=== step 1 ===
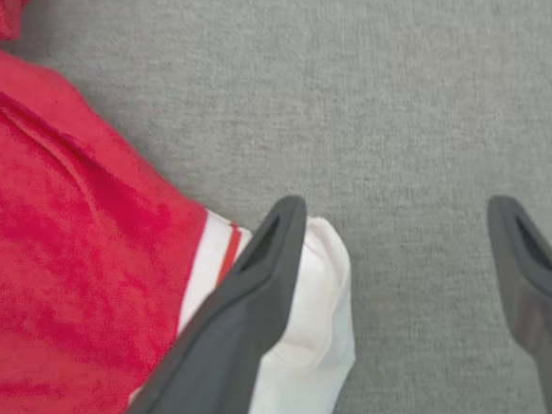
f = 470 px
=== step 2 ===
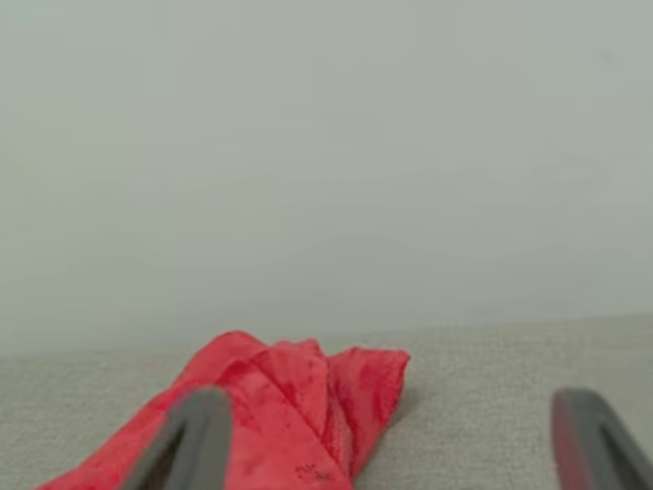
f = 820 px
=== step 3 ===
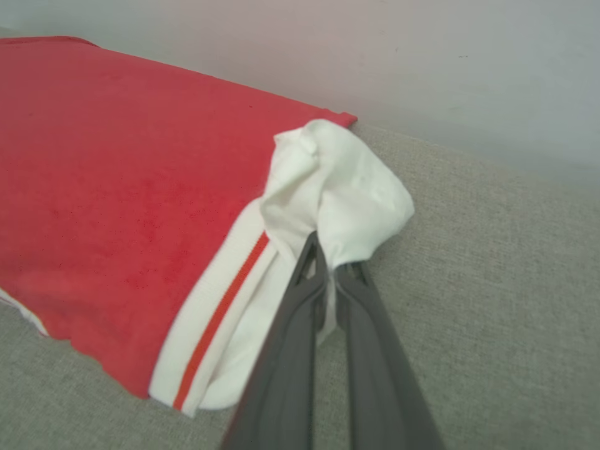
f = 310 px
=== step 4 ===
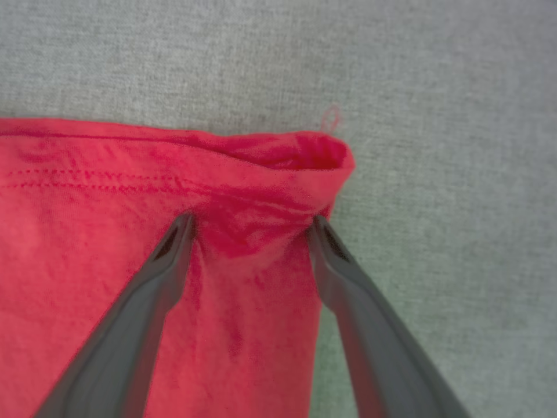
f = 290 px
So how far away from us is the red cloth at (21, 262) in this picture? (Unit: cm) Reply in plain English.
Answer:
That's 9.5 cm.
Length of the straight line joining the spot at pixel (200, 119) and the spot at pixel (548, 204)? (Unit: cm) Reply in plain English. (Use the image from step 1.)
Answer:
About 15.4 cm apart.
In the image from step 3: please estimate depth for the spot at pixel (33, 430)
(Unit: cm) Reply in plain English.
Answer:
About 13.4 cm.
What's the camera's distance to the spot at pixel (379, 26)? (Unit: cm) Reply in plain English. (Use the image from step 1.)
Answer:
21.5 cm from the camera.
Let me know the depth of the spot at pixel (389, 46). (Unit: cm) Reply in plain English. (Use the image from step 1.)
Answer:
Approximately 21.1 cm.
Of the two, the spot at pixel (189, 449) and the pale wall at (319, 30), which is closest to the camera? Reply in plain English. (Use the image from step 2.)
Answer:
I'd say the spot at pixel (189, 449).
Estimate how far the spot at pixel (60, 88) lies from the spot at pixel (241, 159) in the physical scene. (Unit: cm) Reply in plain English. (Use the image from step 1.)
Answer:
My estimate is 6.8 cm.
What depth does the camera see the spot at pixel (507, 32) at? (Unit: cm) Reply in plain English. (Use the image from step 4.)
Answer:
It's about 12.2 cm away.
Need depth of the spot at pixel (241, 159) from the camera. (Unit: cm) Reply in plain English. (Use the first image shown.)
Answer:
19.8 cm, roughly.
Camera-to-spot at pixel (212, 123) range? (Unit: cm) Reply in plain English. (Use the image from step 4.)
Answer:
It's 10.2 cm away.
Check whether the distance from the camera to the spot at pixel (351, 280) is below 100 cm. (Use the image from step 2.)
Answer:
yep
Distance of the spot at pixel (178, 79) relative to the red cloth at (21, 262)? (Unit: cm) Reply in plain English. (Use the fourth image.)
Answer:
My estimate is 9.1 cm.
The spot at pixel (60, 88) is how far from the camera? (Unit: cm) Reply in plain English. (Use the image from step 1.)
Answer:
Depth: 18.6 cm.
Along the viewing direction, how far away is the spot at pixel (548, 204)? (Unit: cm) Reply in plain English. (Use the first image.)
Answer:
About 18.3 cm from the camera.
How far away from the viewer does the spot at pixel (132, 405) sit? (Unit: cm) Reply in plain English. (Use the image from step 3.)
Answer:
Roughly 13.8 cm.
